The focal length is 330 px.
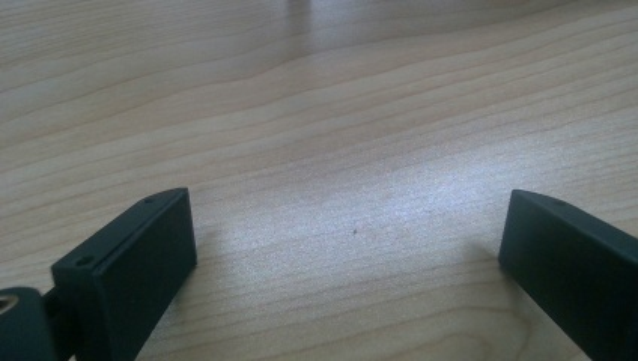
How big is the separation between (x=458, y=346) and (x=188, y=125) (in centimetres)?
11.3

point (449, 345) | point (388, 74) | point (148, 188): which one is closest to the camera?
point (449, 345)

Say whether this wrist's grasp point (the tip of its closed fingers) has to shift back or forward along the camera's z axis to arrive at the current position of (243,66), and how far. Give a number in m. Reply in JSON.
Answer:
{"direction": "forward", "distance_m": 0.021}

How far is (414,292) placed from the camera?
95 millimetres

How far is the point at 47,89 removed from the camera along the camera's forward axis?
0.128 metres

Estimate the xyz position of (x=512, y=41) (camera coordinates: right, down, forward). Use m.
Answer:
(0.085, -0.061, 0.141)

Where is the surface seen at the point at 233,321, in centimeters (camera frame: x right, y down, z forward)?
(-2.3, 4.0, 9.1)

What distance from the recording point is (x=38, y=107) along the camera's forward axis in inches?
4.88

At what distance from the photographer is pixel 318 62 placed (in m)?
0.135

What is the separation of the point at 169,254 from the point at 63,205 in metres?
0.060

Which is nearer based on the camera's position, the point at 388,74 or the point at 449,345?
the point at 449,345

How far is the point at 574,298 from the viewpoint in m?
0.066

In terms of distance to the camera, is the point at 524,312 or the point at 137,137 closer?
the point at 524,312

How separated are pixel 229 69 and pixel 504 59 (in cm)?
11.5

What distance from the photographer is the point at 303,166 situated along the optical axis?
11.3 centimetres

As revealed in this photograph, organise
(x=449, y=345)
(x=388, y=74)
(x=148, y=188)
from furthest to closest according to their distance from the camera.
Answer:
(x=388, y=74) → (x=148, y=188) → (x=449, y=345)

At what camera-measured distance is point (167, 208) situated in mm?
73

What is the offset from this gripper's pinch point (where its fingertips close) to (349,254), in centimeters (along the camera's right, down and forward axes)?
(-0.1, 1.6, -1.3)

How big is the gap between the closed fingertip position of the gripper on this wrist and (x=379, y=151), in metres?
0.021

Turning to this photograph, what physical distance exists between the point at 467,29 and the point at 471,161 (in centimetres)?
6.9

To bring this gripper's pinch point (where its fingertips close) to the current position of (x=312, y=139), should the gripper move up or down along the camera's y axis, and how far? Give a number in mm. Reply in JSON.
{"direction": "up", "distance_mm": 21}

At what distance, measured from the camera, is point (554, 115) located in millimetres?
123

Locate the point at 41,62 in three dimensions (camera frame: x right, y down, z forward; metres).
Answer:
(-0.115, -0.049, 0.135)

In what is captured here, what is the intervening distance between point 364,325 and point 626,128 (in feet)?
0.400

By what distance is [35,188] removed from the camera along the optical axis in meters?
0.109

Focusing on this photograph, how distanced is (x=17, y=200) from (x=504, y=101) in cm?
17.7

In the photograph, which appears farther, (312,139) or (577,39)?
(577,39)
